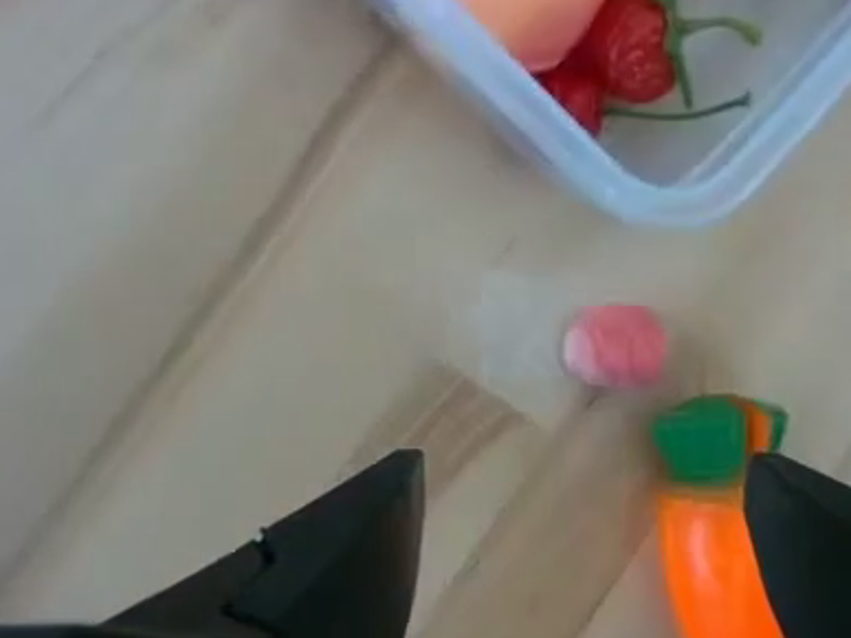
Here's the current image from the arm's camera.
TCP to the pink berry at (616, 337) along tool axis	10 cm
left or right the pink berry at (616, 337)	right
